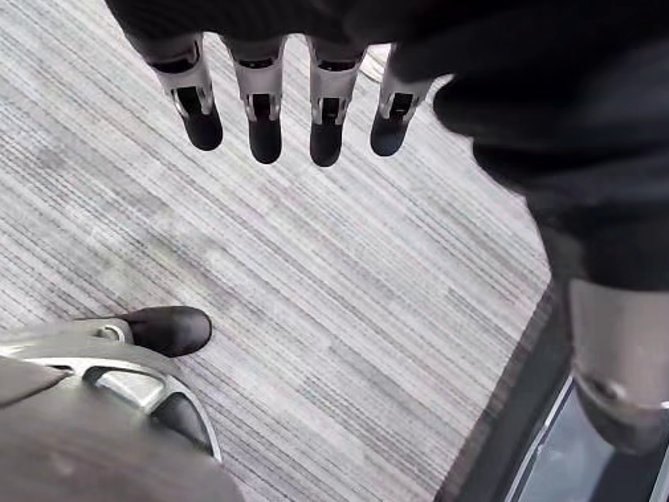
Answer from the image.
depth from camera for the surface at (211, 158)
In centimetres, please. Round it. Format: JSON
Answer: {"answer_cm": 59}
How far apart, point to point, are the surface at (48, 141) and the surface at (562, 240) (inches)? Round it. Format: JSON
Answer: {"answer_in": 25}
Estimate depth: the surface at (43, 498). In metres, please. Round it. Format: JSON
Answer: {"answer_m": 0.10}
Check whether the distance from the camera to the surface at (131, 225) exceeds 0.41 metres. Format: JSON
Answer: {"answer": true}
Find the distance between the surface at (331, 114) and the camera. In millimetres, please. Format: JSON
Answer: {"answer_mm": 159}
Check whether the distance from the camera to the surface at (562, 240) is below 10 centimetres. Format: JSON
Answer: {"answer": true}
